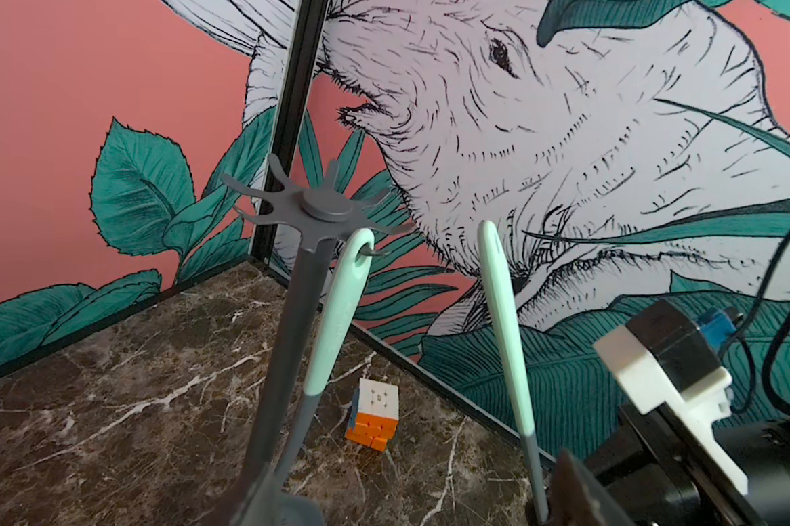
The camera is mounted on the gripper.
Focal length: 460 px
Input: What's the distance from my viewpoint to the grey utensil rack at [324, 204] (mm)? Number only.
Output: 235
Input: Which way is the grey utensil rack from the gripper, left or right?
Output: left
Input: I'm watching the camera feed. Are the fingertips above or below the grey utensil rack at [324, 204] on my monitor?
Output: below
